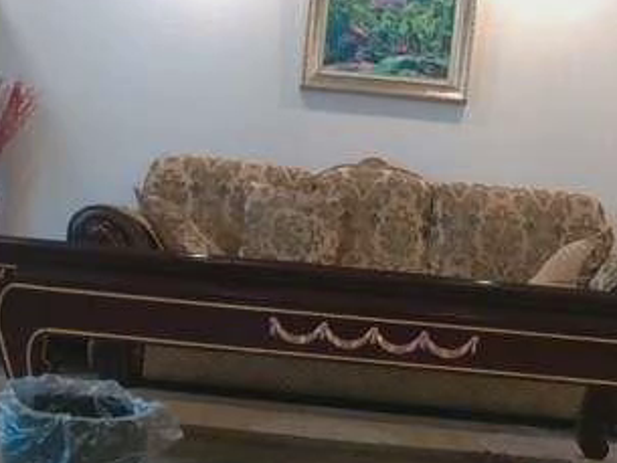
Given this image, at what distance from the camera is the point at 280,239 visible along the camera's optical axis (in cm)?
336.8

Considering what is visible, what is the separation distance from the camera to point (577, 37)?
153.33 inches

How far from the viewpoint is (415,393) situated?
289.2 centimetres

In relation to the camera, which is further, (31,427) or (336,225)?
(336,225)

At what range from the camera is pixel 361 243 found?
3.520m

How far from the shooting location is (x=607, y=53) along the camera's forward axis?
153.03 inches

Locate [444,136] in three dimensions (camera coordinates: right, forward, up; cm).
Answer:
(65.2, 388.0, 45.2)

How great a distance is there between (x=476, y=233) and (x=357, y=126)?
817 mm

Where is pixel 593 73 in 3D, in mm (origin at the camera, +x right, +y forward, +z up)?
(1367, 3883, 751)

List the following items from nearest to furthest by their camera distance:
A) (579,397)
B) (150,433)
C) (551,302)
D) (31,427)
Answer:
(31,427)
(150,433)
(551,302)
(579,397)

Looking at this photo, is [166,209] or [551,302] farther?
[166,209]

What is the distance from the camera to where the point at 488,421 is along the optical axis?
2906 millimetres

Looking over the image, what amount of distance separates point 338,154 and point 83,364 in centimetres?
157.1

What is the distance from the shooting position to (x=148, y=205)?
3134 millimetres

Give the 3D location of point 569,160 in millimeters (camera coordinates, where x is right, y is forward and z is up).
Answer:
(1254, 3861, 335)

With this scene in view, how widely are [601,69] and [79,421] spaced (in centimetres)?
344.2

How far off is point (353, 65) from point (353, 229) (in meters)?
0.870

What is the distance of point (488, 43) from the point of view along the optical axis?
3.901 meters

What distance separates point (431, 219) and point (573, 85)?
1.010 m

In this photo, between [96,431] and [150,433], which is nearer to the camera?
[96,431]

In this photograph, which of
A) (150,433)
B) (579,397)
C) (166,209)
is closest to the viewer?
(150,433)

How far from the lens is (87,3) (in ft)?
12.941

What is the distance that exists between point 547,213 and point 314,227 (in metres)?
1.037
